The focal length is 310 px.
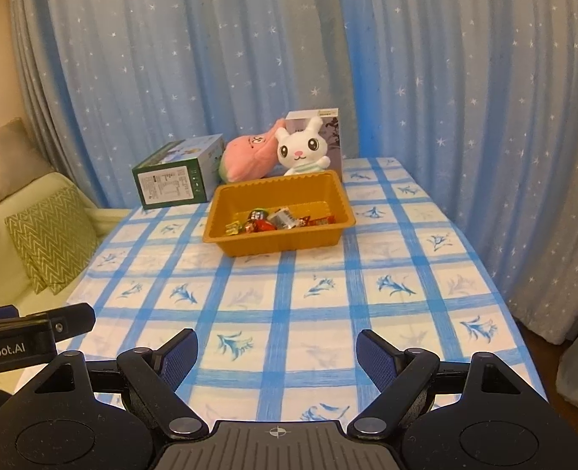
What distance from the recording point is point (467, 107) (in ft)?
2.544

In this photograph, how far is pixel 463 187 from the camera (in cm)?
89.9

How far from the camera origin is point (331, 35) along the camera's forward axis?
2.596 feet

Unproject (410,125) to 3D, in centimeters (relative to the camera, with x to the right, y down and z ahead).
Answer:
(38.3, -34.9, 90.2)

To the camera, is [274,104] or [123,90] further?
[123,90]

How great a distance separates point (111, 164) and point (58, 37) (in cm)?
74.5

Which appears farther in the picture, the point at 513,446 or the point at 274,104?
the point at 274,104

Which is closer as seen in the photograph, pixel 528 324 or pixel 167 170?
pixel 167 170

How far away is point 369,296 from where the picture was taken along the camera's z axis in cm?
47.1

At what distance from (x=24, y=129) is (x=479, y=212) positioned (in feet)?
7.214

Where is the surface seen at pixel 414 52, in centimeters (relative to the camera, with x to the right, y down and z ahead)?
(36.5, -53.3, 75.0)

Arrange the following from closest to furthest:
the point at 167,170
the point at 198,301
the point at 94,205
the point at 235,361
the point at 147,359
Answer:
the point at 147,359 → the point at 235,361 → the point at 198,301 → the point at 167,170 → the point at 94,205

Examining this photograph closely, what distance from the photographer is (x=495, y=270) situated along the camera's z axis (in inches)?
41.50

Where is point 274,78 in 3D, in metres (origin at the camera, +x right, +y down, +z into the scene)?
(-0.045, -0.529, 0.975)

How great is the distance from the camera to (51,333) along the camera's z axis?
11.9cm

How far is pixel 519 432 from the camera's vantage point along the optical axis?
4.3 cm

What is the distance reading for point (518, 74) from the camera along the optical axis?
0.682 metres

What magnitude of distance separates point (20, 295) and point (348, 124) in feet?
5.091

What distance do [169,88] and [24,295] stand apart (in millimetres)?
1136

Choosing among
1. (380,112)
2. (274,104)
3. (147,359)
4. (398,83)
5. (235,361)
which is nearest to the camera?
(147,359)

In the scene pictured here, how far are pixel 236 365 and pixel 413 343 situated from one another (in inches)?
9.42

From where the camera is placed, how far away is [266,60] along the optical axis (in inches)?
36.99

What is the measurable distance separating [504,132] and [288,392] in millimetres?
977
